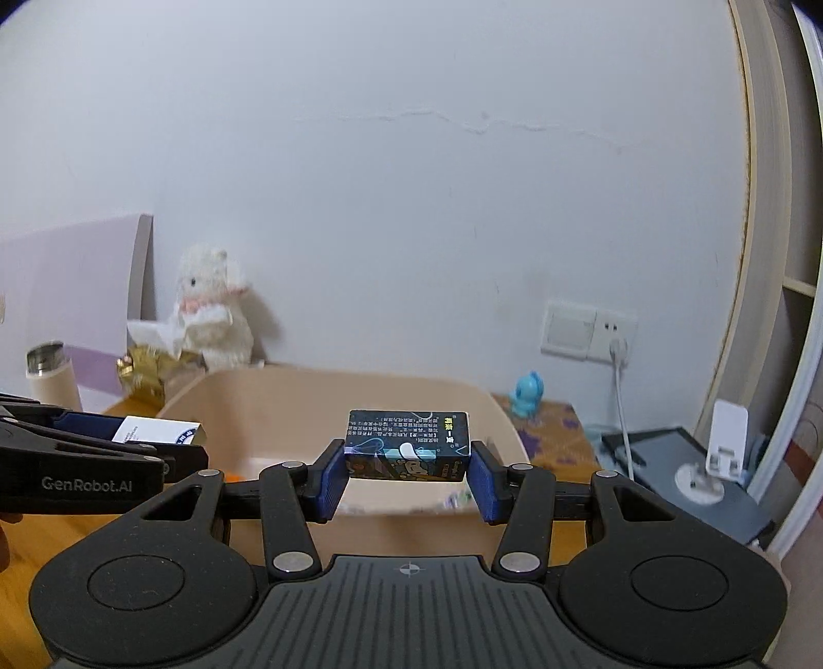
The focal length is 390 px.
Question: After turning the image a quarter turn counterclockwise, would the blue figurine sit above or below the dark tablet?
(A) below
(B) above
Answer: A

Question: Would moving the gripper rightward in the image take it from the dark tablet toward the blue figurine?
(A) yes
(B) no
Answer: B

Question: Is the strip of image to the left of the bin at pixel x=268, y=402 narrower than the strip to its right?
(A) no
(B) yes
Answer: B

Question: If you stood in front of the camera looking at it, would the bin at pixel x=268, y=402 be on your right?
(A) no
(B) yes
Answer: B

